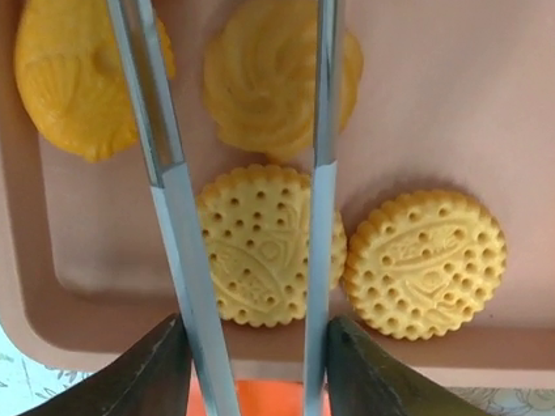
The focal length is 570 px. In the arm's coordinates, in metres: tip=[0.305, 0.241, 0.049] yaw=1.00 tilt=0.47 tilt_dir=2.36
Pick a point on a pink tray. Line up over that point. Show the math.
Pink tray: at (537, 66)
Where the gripper would land: (252, 295)
Offset right in the image ≈ 0.081 m
Offset up in the image ≈ 0.061 m
Image right, in the arm's axes = (cos(yaw), sin(yaw)) = (cos(1.00), sin(1.00)) = (0.540, 0.841)
Image up, in the arm's axes = (-sin(yaw), cos(yaw)) = (-0.841, 0.540)
Move = offset right × image right + offset up × image up = 0.081 × (0.540, 0.841) + 0.061 × (-0.841, 0.540) = (-0.008, 0.101) m
Goal = tip + move = (0.305, 0.241) + (-0.008, 0.101) = (0.297, 0.342) m
Distance to move = √((-0.008)² + 0.101²) = 0.101 m
Lined up already (within 0.02 m)? 0.101 ≥ 0.02, so no
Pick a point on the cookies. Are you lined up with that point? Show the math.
Cookies: at (424, 263)
Where the gripper would land: (252, 295)
Offset right in the image ≈ 0.050 m
Offset up in the image ≈ 0.007 m
Image right, in the arm's axes = (cos(yaw), sin(yaw)) = (cos(1.00), sin(1.00)) = (0.540, 0.841)
Image up, in the arm's axes = (-sin(yaw), cos(yaw)) = (-0.841, 0.540)
Move = offset right × image right + offset up × image up = 0.050 × (0.540, 0.841) + 0.007 × (-0.841, 0.540) = (0.021, 0.046) m
Goal = tip + move = (0.305, 0.241) + (0.021, 0.046) = (0.326, 0.287) m
Distance to move = √(0.021² + 0.046²) = 0.051 m
Lined up (within 0.02 m)? 0.051 ≥ 0.02, so no
